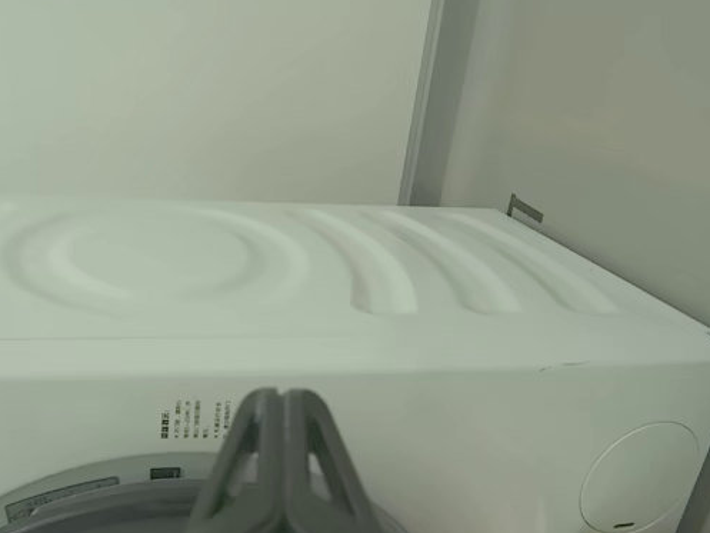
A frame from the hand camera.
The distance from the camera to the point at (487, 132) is 107.6cm.
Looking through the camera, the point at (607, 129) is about 78.6cm away.
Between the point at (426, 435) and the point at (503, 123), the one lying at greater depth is the point at (503, 123).
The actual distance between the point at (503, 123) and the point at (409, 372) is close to 63.9cm.
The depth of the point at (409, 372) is 45.6cm.
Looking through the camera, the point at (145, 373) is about 41.8cm away.
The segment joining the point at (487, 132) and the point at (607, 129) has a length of 30.3cm.
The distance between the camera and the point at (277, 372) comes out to 43.6cm.
